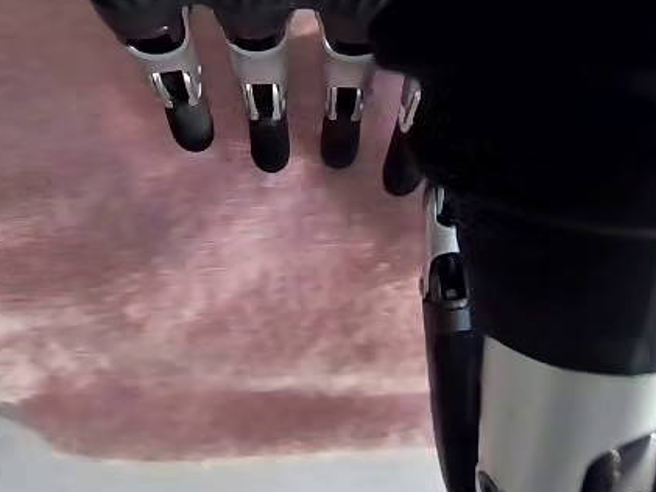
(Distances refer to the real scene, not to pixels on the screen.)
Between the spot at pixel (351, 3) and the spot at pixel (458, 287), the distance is 3.6 inches.
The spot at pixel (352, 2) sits 2.8 inches from the camera.
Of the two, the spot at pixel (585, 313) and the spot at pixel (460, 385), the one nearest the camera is the spot at pixel (585, 313).
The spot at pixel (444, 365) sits 5.9 inches from the camera.
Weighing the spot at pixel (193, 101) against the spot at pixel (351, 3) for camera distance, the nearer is the spot at pixel (351, 3).
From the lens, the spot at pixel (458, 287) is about 5.5 inches away.
